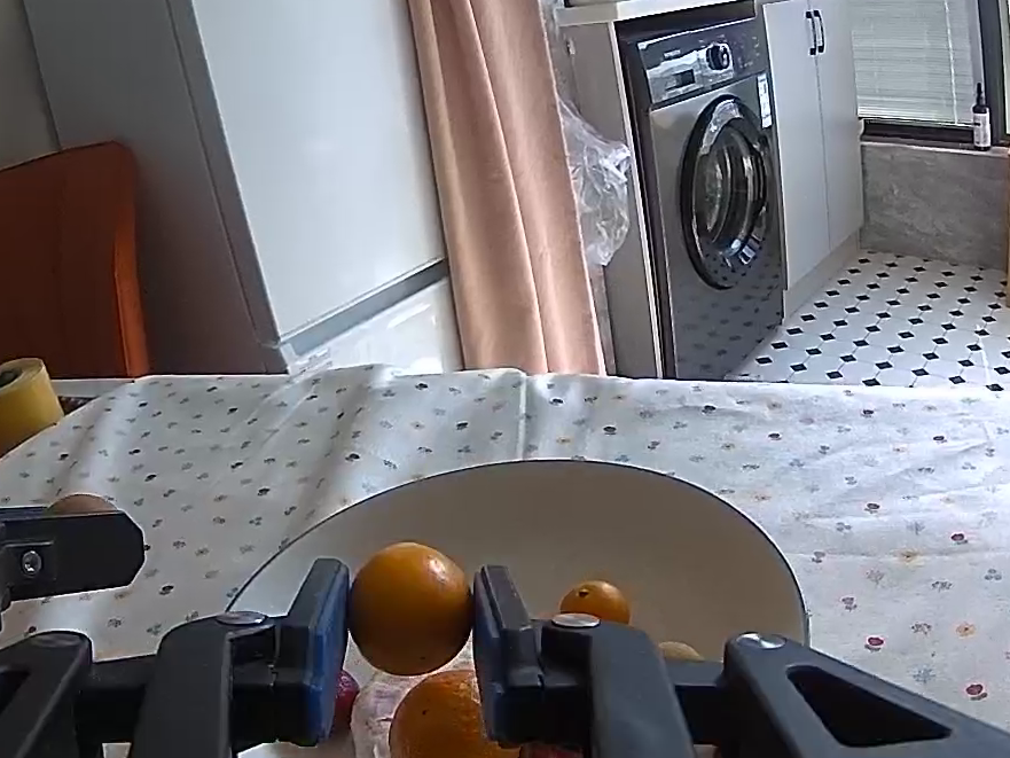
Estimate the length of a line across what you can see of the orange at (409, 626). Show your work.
Physical size ≈ 2.1 cm
Edge pixels: (409, 542), (409, 674)
Size in pixels = 674 − 542 = 132 px
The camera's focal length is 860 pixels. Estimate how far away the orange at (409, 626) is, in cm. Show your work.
Depth = focal length × physical size / size in pixels = 860 × 2.1 / 132 = 13.7 cm
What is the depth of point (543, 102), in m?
1.272
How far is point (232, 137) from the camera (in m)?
1.017
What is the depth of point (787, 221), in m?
2.071
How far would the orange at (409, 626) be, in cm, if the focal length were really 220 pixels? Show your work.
Depth = focal length × physical size / size in pixels = 220 × 2.1 / 132 = 3.5 cm
